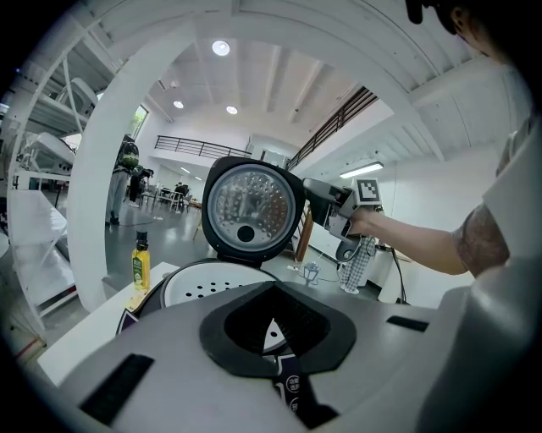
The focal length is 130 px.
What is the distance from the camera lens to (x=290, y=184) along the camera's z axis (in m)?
0.315

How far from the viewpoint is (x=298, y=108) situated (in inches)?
189.55

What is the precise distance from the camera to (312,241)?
188.45 inches

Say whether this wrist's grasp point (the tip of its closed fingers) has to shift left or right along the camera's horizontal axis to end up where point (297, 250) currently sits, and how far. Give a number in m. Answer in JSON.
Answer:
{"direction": "right", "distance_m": 0.583}

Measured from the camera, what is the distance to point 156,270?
1.401ft

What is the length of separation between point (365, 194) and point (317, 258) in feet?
11.609

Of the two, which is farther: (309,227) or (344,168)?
(344,168)

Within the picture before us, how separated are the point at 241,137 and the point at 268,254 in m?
7.449

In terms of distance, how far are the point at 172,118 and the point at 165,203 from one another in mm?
5087

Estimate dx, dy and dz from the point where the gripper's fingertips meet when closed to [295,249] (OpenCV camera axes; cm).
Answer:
(55.7, 66.6, 279.6)

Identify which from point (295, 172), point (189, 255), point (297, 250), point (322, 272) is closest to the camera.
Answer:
point (189, 255)

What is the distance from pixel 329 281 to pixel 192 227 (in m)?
3.433

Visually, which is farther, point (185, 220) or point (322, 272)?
point (185, 220)

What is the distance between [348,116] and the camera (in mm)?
2151

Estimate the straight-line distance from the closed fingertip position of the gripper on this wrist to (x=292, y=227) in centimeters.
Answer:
23.7

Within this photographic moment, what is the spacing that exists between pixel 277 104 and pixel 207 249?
281.28 inches

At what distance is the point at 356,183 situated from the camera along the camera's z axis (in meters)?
0.241

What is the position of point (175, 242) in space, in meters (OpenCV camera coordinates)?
(-1.631, 0.413, 1.885)

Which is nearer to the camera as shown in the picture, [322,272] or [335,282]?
[335,282]

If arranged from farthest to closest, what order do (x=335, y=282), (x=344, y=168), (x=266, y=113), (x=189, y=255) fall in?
(x=266, y=113), (x=344, y=168), (x=335, y=282), (x=189, y=255)

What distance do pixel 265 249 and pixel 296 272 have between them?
1997 mm

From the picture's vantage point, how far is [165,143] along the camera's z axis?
204.79 inches

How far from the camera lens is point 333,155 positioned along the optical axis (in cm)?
243.2

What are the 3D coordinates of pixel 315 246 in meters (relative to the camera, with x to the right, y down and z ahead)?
(1.631, 1.037, 4.487)

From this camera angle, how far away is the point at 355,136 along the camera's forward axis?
163.9 cm

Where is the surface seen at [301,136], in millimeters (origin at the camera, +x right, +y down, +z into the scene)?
(1731, -4581, 6335)

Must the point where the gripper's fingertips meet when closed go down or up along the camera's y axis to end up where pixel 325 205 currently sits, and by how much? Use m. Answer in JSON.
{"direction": "up", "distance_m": 0.087}
